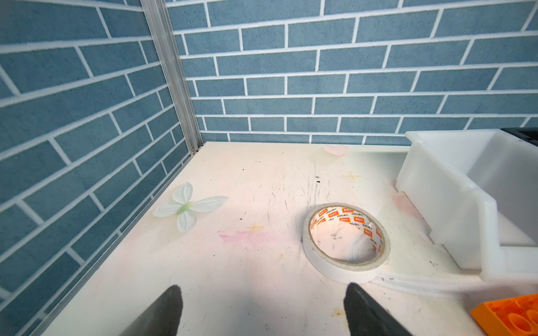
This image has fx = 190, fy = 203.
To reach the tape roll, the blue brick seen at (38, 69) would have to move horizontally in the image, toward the right.
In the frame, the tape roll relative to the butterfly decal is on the right.
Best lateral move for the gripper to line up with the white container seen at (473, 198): right.
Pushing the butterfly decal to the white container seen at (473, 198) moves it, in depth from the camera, closer
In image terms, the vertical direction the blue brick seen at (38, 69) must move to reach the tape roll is down.
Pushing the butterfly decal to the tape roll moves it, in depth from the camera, closer
